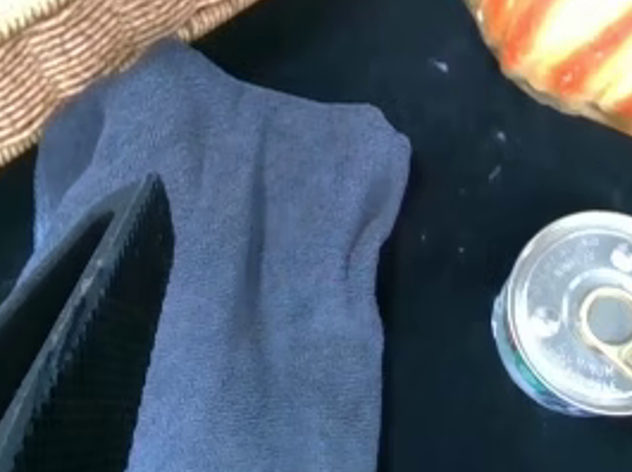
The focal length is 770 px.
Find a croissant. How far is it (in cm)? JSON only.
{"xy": [602, 36], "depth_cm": 28.2}
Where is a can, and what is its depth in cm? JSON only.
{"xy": [602, 308], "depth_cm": 24.9}
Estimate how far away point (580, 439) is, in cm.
26.7
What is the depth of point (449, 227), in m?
0.29
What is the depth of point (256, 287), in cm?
26.1
